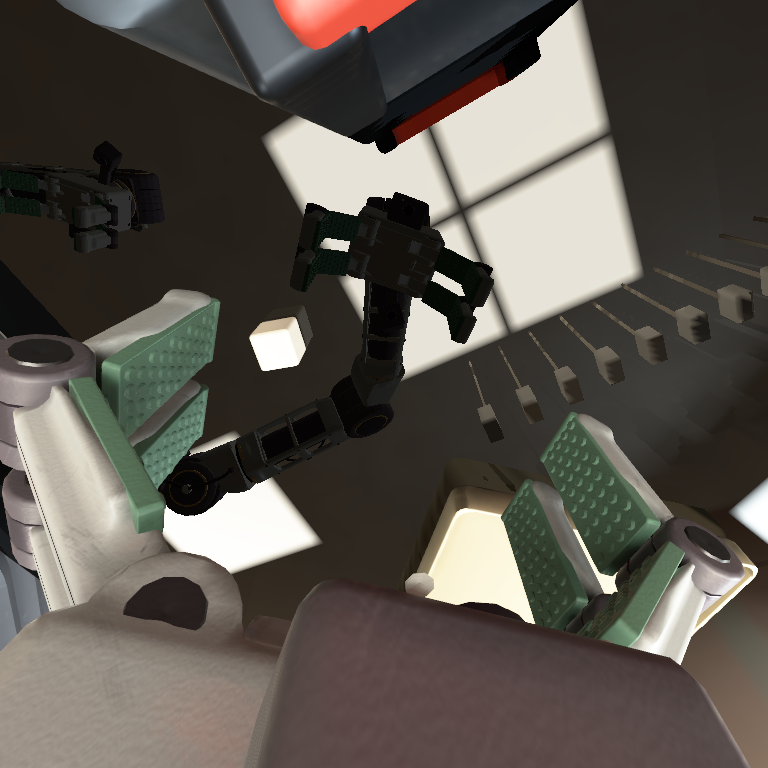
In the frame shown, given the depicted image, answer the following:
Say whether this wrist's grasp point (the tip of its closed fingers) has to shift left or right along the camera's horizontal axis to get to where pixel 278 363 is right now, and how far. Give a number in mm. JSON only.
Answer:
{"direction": "left", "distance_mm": 51}

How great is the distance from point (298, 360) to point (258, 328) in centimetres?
2.6

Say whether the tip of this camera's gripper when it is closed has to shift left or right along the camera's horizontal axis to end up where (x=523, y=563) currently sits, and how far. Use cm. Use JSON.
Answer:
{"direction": "right", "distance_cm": 4.7}

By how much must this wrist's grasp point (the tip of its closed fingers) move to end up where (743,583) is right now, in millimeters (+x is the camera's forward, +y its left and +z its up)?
(125, -233, -116)

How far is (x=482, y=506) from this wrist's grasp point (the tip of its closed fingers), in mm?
136

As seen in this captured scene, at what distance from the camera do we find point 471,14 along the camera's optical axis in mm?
100

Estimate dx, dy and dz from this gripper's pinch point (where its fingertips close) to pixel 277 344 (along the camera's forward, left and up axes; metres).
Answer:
(0.060, 0.050, 0.032)

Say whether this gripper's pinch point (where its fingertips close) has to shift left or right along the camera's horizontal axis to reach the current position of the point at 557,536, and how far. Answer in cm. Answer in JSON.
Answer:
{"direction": "right", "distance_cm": 5.4}

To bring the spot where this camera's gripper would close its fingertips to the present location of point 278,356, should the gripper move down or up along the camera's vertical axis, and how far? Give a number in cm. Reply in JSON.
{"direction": "up", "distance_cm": 2.6}

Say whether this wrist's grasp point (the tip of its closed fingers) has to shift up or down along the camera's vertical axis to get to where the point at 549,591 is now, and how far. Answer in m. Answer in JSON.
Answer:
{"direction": "down", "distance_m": 0.046}

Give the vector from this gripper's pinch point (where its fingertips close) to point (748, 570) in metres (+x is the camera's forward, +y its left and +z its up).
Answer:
(0.123, -0.235, -0.106)

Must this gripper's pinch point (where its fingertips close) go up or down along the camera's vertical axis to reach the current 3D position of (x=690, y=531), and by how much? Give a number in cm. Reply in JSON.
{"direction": "down", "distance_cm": 2.0}

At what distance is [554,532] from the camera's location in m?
0.123

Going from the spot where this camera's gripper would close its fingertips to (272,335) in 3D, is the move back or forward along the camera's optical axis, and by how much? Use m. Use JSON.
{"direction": "forward", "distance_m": 0.057}

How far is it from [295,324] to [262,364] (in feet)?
0.085

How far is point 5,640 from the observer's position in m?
0.513

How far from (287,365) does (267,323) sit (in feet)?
0.082

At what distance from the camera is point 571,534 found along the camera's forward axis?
0.412 feet

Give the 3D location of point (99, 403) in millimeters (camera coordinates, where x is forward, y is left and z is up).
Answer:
(67, 47, -3)

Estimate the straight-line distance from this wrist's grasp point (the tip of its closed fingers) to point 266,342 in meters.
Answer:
0.087
